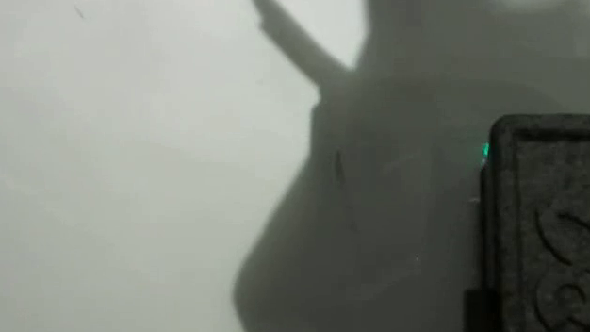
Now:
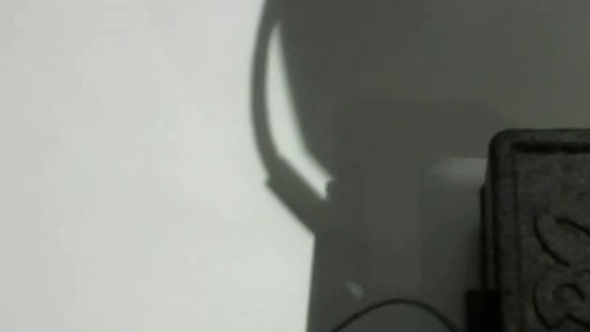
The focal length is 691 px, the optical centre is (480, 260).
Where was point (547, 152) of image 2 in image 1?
moved
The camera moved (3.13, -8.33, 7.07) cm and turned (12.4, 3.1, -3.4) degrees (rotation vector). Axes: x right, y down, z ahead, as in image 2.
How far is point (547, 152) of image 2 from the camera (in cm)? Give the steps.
Match in image 1: it moved, so can't triangulate
Depth ~ 17.8 cm
